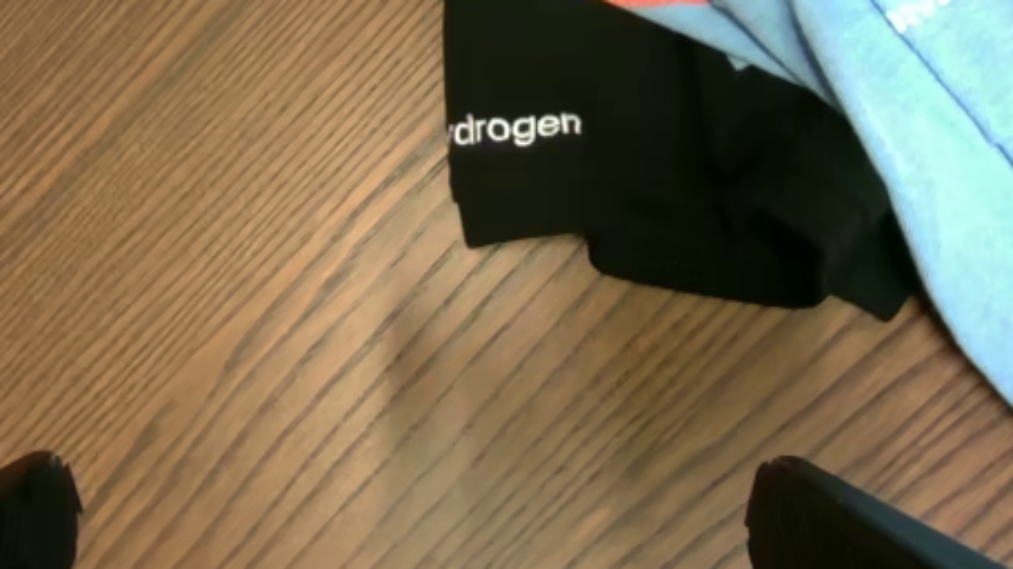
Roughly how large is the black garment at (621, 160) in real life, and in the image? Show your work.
Real size ≈ 14.7 cm
Endpoints: (447, 78), (907, 295)
Size in pixels = √((907 − 447)² + (295 − 78)²) = 509 px
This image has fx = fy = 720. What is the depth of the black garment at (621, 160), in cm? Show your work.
Depth = focal length × real size ÷ size in pixels = 720 × 14.7 ÷ 509 = 20.8 cm
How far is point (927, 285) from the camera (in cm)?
19.2
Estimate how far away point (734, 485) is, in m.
0.216
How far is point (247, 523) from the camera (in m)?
0.243
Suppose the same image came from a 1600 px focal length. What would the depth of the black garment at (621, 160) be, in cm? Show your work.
Depth = focal length × real size ÷ size in pixels = 1600 × 14.7 ÷ 509 = 46.2 cm
